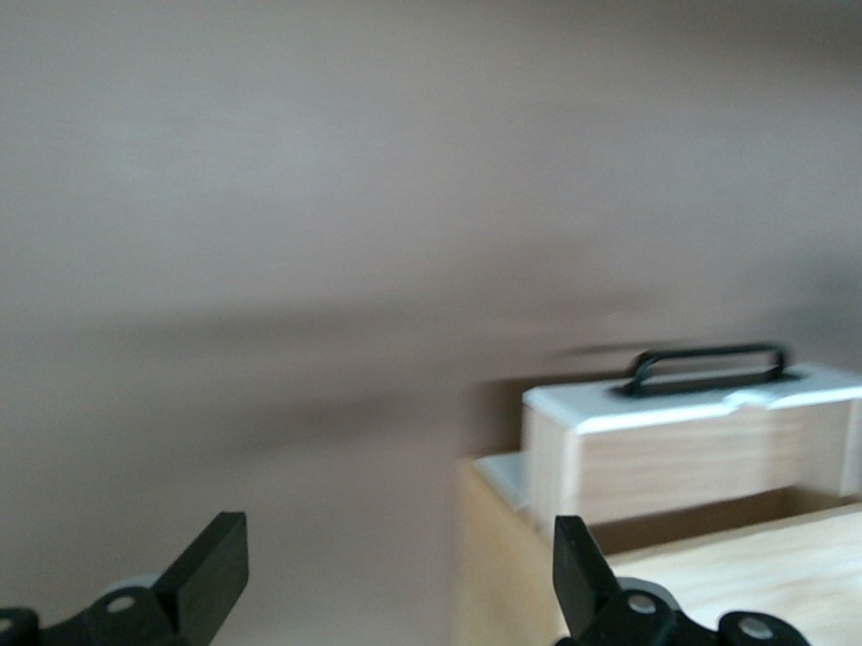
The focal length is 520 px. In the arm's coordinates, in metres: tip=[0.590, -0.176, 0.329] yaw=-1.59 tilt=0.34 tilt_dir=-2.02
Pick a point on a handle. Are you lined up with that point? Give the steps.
Handle: pixel (636, 389)
Going straight down, the gripper lands at: (312, 319)
Offset right in the image ≈ 0.238 m
Offset up in the image ≈ -0.045 m
Image right, in the arm's axes = (cos(yaw), sin(yaw)) = (cos(-1.59), sin(-1.59)) = (-0.019, -1.000)
Image up, in the arm's axes = (-sin(yaw), cos(yaw)) = (1.000, -0.019)
Move = offset right · image right + offset up · image up = 0.238 · (-0.019, -1.000) + (-0.045) · (1.000, -0.019) = (-0.050, -0.237) m
New position = tip + move = (0.590, -0.176) + (-0.050, -0.237) = (0.540, -0.413) m
Distance to move = √((-0.050)² + (-0.237)²) = 0.242 m
Lined up (within 0.02 m)? 0.242 ≥ 0.02, so no
